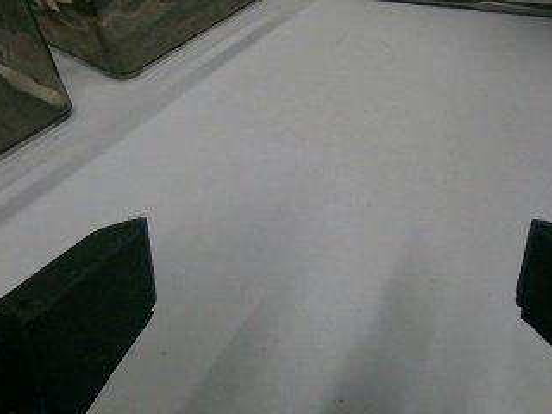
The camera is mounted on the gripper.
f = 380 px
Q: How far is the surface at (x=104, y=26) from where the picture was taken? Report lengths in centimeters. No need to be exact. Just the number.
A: 19
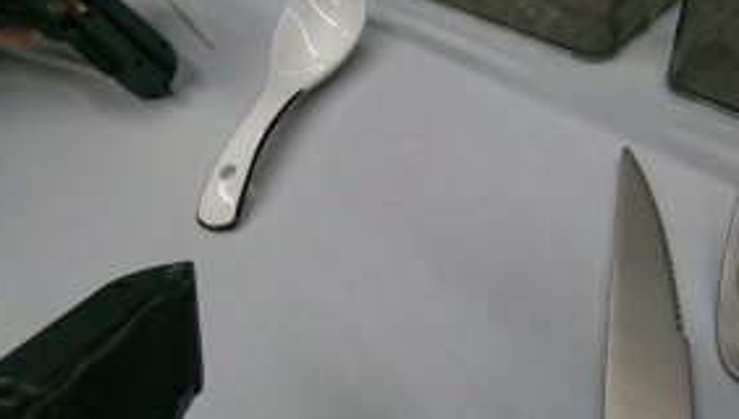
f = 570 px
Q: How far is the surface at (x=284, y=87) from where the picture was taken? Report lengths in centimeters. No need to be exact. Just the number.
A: 24
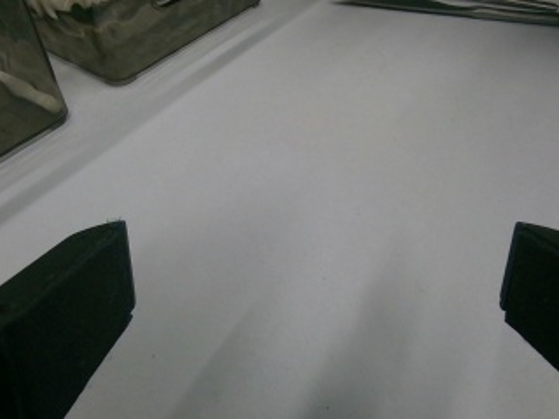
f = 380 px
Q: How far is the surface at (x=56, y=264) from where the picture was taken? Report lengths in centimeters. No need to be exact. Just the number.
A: 7
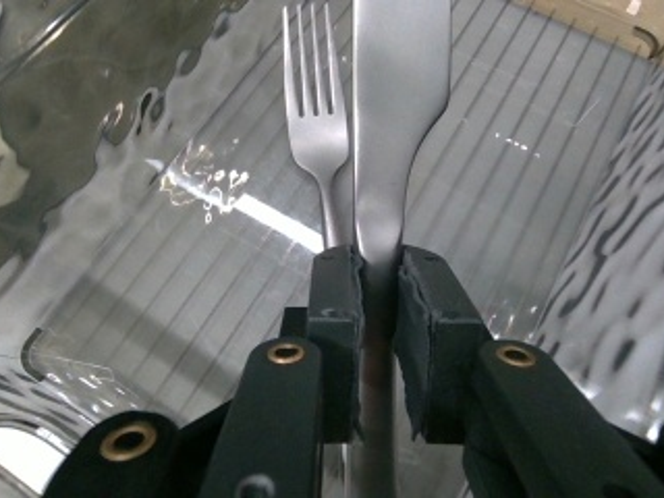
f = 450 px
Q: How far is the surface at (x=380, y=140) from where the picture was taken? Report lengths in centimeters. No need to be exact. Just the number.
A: 9
